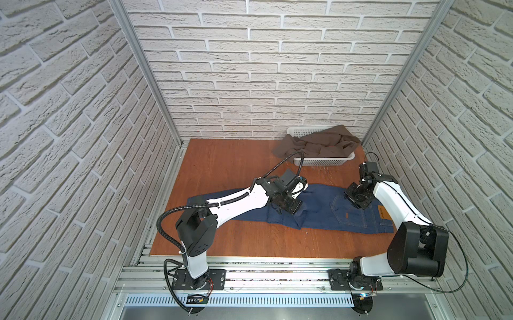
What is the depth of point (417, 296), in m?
0.778
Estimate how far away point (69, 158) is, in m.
0.545
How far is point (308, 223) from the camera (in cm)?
90.0
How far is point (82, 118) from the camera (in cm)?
58.0
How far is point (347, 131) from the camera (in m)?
1.164
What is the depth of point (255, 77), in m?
0.957
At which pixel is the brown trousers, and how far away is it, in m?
(336, 141), 1.150 m
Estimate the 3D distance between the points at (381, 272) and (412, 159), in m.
0.565
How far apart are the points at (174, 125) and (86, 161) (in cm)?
60.1
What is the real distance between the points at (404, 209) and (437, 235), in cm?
8.1
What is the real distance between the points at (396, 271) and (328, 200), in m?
0.516
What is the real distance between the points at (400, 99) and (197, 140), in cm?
116.8
